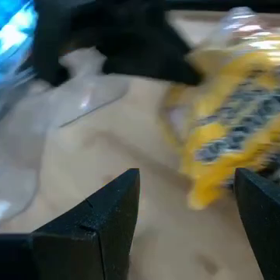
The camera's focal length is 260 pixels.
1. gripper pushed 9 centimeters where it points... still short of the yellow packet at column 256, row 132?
no
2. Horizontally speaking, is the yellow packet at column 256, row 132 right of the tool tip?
yes
